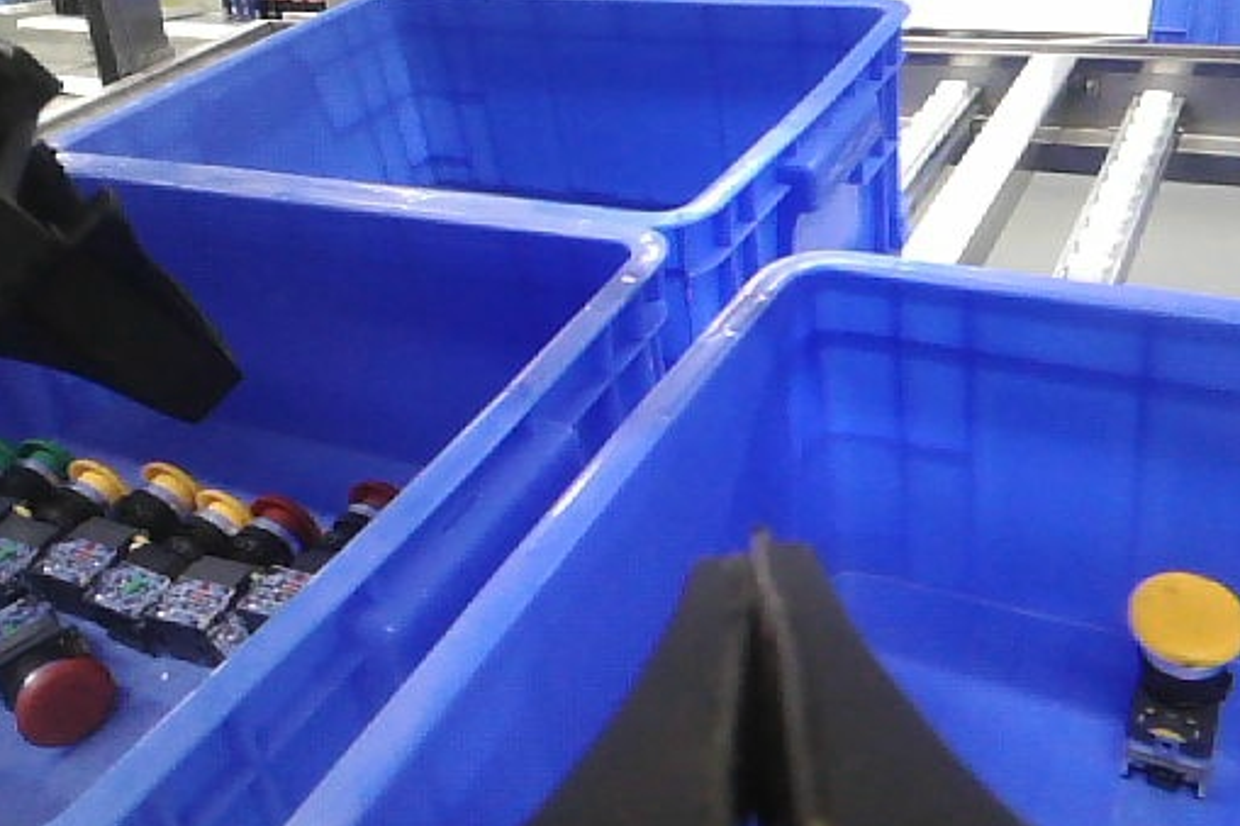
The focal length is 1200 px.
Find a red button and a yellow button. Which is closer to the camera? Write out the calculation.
Red button: pixel (64, 700), depth ≈ 50.4 cm
Yellow button: pixel (1190, 620), depth ≈ 40.1 cm
Depths: 40.1 < 50.4
Answer: yellow button
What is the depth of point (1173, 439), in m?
0.44
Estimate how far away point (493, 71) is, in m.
0.89
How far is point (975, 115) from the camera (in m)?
1.08
